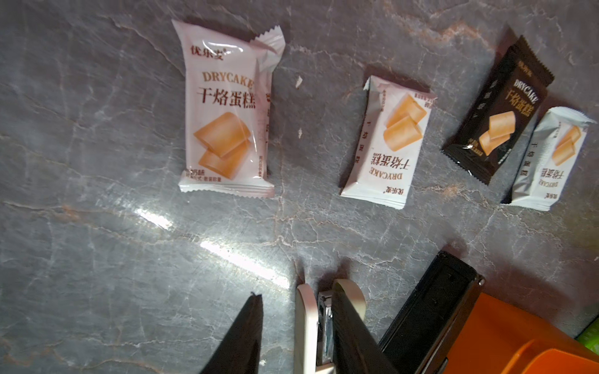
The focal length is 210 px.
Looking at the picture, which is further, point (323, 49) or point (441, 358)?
point (441, 358)

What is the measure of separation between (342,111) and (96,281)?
18.8cm

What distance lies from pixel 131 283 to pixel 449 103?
254 mm

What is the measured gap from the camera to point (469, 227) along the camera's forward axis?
198mm

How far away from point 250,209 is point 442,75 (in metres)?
0.164

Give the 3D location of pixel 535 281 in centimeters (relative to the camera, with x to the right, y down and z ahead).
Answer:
(28.0, 10.5, 24.6)

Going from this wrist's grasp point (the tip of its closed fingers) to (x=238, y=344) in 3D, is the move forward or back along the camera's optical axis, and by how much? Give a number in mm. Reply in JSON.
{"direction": "back", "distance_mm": 29}

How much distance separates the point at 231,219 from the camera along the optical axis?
0.143 metres

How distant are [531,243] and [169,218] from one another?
349 millimetres

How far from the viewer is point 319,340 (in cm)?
16.1

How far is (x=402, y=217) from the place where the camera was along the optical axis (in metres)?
0.176

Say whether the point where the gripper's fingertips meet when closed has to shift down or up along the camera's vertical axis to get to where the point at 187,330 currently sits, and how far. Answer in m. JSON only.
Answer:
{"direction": "down", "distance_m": 0.050}

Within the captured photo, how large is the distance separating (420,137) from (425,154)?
3.1 centimetres

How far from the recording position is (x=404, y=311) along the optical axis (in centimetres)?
20.0

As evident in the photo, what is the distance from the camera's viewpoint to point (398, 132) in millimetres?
138

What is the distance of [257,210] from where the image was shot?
14.5 centimetres

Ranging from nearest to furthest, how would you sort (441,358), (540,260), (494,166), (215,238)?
(215,238), (494,166), (441,358), (540,260)

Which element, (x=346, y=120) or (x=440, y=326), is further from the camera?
(x=440, y=326)

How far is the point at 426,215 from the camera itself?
182 mm

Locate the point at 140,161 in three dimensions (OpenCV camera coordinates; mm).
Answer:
(-90, -13, 121)

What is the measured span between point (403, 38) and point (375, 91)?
0.138ft

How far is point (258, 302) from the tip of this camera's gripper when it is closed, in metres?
0.019

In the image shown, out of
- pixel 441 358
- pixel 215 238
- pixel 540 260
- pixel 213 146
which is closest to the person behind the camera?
pixel 213 146

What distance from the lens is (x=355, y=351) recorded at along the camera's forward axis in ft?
0.205

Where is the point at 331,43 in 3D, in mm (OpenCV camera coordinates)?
(21, -82, 130)

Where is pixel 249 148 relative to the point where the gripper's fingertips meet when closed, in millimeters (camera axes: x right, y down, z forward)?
(-27, -70, 24)
